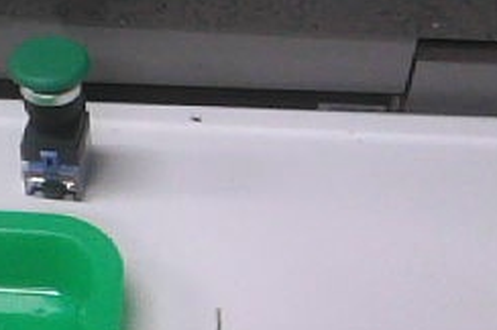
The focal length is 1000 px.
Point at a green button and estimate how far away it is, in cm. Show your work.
Position in the image: (47, 66)
Edge pixels: (9, 66), (88, 66)
Apparent size = 88 - 9 = 79 px
True size ≈ 3.7 cm
Depth = focal length × true size / apparent size = 1000 × 3.7 / 79 = 46.8 cm
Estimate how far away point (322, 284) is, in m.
0.478
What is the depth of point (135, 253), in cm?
48.9
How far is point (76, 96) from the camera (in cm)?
47.4
